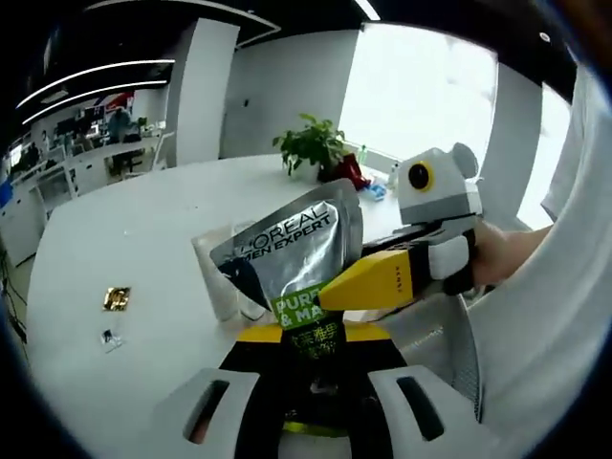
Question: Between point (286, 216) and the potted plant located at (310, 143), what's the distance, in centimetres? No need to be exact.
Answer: That's roughly 88 centimetres.

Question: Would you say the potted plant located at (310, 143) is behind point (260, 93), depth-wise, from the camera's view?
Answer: No

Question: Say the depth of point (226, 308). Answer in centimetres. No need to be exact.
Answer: About 26 centimetres.

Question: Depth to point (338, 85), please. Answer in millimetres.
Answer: It's 2080 millimetres away.

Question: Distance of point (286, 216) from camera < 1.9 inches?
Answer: No

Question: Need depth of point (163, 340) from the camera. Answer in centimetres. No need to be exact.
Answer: Close to 23 centimetres.

